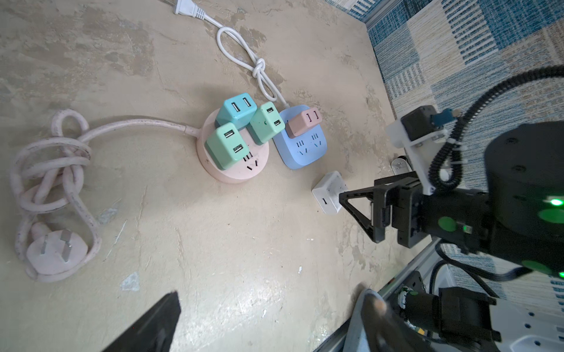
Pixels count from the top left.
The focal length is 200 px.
The separation between the fingertips and the pink charger @ (308, 119) measures 0.241 m.
The blue power strip @ (302, 149) sits 0.264 m from the gripper's fingertips.
